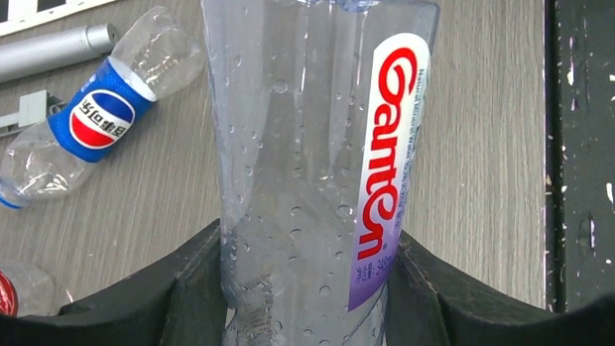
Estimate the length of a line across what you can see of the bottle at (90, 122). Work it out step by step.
Actual size ~ 21.8 cm
Edges: (3, 207), (184, 32)
Apparent size = sqrt((184 - 3)**2 + (207 - 32)**2) = 252 px
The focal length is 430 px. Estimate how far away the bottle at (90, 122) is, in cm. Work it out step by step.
Distance = focal length * actual size / apparent size = 430 * 21.8 / 252 = 37.2 cm
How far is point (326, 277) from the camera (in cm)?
9.9
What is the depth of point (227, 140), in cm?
9.6
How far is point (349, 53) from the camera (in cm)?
8.1
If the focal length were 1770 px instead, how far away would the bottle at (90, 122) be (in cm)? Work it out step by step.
Distance = focal length * actual size / apparent size = 1770 * 21.8 / 252 = 153.1 cm
